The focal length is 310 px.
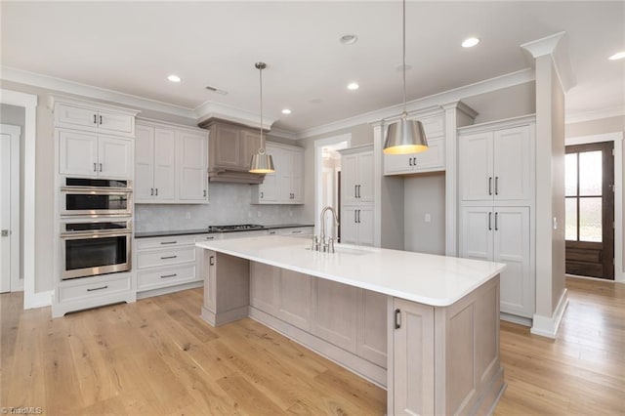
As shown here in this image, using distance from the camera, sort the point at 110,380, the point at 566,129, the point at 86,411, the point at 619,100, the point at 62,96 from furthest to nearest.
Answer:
the point at 566,129, the point at 619,100, the point at 62,96, the point at 110,380, the point at 86,411

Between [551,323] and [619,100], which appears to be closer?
[551,323]

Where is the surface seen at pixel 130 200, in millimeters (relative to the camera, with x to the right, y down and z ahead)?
(-2349, -94, 3941)

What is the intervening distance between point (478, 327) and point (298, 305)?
148cm

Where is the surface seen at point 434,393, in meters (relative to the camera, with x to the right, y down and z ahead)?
(0.60, 0.91, 1.50)

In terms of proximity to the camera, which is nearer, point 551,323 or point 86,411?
point 86,411

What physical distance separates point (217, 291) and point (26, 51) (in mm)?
3126

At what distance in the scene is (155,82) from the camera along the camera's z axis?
3.91m

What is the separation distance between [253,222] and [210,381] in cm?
391

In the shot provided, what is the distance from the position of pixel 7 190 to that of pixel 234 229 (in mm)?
3292

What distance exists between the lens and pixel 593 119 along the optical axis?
510cm

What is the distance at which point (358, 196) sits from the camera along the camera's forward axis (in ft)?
15.8

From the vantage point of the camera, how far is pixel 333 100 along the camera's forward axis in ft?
15.1

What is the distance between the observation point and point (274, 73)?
12.0 feet

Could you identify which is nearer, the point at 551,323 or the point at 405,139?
the point at 405,139

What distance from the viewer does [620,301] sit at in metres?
3.96

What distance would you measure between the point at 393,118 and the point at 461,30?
5.55ft

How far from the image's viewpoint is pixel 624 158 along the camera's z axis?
482cm

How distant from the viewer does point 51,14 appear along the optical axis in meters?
2.52

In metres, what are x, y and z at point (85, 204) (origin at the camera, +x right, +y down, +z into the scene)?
(-2.68, -0.04, 3.61)

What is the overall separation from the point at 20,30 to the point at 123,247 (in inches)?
94.9

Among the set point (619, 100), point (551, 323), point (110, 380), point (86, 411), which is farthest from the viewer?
point (619, 100)

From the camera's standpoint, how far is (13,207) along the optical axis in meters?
4.50
